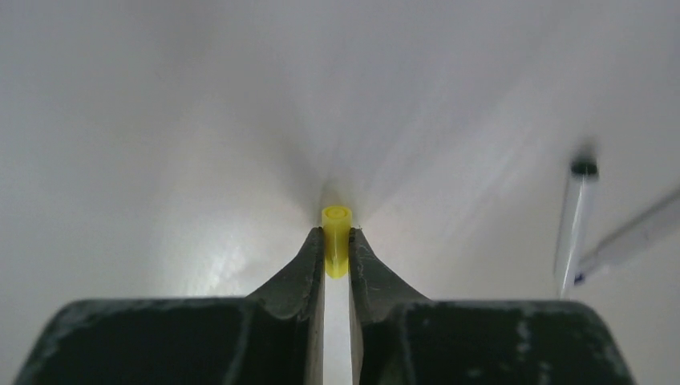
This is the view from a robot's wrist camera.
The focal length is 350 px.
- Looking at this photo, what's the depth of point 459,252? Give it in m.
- 0.168m
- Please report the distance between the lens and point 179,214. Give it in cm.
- 14.8cm
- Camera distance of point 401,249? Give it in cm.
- 16.5cm
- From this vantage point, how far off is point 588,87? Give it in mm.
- 127mm
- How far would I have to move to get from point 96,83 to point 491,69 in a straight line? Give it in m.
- 0.138m
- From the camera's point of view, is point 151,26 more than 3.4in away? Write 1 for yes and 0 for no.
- 1
